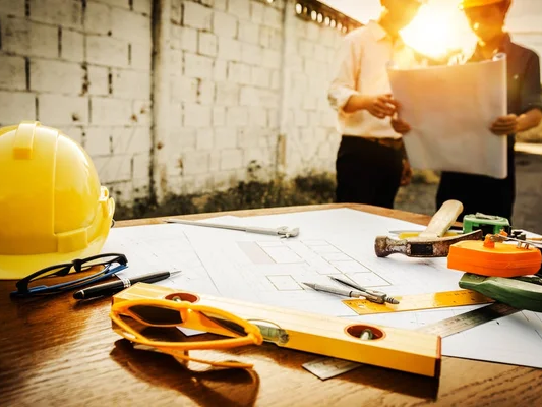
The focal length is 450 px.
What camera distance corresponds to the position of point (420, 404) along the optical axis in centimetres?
44

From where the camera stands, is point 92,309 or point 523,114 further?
point 523,114

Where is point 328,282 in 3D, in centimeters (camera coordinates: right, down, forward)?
(10, 13, 76)

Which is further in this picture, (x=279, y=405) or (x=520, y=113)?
(x=520, y=113)

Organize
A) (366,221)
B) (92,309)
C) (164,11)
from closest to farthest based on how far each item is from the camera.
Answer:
1. (92,309)
2. (366,221)
3. (164,11)

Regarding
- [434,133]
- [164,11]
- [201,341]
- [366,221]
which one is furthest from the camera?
[164,11]

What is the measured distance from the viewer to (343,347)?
511mm

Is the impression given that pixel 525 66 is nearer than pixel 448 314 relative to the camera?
No

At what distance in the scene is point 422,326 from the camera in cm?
61

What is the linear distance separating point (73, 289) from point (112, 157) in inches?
98.9

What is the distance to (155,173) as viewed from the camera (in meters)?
3.37

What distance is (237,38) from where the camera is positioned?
3947 mm

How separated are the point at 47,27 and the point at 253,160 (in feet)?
7.26

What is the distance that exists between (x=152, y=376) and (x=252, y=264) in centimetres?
38

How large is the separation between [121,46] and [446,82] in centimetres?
221

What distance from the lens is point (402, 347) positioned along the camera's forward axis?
496mm

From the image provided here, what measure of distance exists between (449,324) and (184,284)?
15.6 inches

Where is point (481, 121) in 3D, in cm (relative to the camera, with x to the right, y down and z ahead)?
(74, -29, 161)

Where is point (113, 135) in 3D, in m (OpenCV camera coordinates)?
(-1.05, -0.45, 3.02)

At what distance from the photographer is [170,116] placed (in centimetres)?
342

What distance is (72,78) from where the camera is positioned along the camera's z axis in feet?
8.92

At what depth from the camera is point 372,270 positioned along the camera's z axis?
84 centimetres

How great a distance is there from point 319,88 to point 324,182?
111 centimetres
